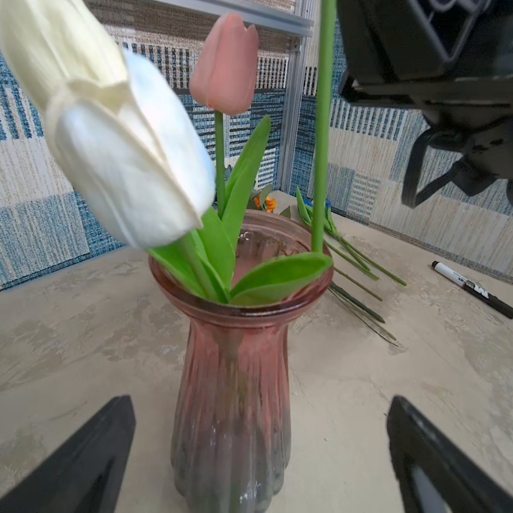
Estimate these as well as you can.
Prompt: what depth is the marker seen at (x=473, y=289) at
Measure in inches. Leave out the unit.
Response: 19.8

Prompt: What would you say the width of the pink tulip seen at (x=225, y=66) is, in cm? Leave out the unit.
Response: 3.0

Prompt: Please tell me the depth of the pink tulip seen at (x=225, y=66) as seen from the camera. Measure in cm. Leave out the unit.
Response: 14.7

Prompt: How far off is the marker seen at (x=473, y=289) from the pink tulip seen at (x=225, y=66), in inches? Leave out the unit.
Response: 21.8

